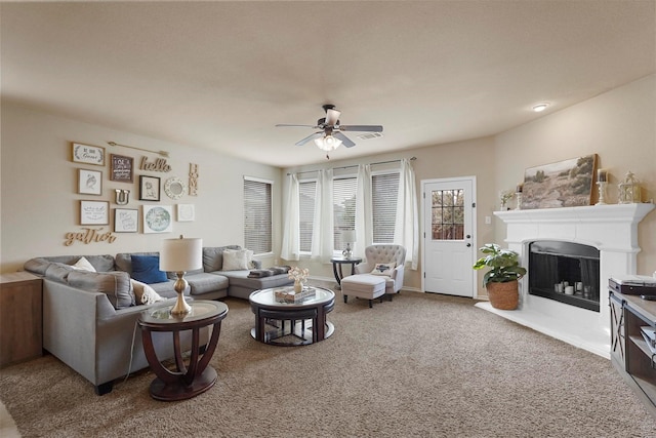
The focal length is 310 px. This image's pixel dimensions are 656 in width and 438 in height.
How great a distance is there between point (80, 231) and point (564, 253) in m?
6.40

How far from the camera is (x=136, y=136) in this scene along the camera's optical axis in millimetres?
4828

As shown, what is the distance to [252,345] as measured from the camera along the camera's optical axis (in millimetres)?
3291

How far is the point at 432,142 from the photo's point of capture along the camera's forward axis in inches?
210

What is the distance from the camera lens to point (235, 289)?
16.8ft

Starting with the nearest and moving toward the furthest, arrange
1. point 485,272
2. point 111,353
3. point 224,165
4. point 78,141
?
point 111,353, point 78,141, point 485,272, point 224,165

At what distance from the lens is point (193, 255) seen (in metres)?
2.40

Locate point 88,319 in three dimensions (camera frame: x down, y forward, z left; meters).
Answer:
(0.78, 2.40, 1.87)

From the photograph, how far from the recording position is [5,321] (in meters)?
2.88

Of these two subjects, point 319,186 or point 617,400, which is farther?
point 319,186

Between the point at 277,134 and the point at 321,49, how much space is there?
2426 millimetres

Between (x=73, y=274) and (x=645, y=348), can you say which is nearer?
(x=645, y=348)

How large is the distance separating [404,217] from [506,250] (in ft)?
5.92

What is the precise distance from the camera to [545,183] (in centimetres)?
405

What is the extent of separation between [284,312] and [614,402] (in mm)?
2754

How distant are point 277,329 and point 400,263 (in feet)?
8.52

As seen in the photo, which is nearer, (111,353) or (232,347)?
(111,353)

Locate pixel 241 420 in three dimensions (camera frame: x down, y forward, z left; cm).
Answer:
(133, 204, 57)

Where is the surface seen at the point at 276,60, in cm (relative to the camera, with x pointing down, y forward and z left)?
(-136, 265, 44)

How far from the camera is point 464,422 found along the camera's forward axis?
2008 mm

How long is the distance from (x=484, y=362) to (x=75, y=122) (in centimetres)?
568

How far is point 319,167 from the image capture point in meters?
6.98

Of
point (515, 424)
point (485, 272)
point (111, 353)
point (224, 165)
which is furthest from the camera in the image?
point (224, 165)
